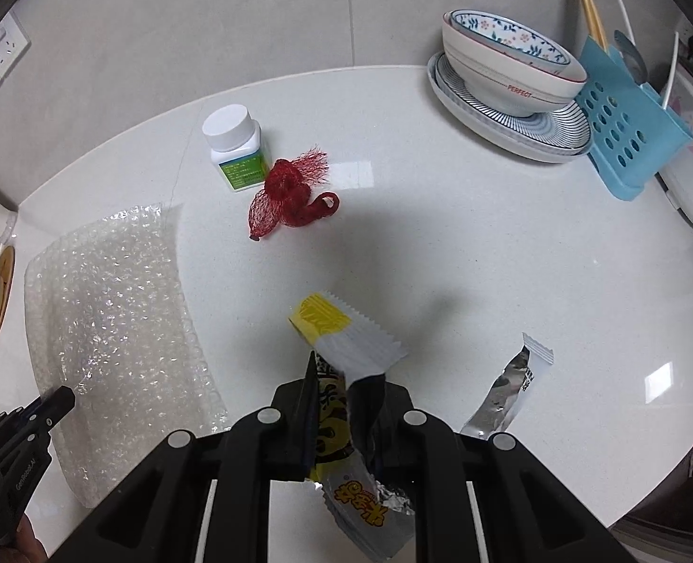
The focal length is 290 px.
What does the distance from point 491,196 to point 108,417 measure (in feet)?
1.255

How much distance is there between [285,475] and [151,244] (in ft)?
0.788

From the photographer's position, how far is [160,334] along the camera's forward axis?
192mm

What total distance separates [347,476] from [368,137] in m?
0.251

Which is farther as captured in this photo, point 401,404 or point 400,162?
point 400,162

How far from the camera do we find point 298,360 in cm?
18.2

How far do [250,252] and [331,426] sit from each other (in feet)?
0.494

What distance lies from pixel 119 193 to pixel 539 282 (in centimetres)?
42.3

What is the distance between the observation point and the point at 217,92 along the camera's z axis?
0.932ft

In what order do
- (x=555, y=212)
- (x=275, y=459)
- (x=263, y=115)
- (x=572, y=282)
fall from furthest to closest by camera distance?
(x=263, y=115)
(x=555, y=212)
(x=572, y=282)
(x=275, y=459)

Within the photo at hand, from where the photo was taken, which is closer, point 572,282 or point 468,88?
point 572,282

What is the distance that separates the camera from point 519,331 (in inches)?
7.02

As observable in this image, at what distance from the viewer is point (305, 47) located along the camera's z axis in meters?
0.248

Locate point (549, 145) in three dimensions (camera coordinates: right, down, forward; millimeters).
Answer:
(172, -118, 184)

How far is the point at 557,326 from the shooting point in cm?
17.7

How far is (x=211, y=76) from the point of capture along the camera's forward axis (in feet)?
0.852

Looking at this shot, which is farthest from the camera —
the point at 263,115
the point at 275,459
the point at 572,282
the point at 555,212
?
the point at 263,115

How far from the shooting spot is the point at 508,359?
17.3 cm

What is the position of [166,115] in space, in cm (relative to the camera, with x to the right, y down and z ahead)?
(-23.7, -22.2, 28.5)

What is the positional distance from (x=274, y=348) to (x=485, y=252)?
0.165 meters

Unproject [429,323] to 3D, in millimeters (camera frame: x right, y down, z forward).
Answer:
(54, 28, 185)

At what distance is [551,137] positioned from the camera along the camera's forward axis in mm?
216

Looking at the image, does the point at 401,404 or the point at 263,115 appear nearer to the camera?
the point at 401,404
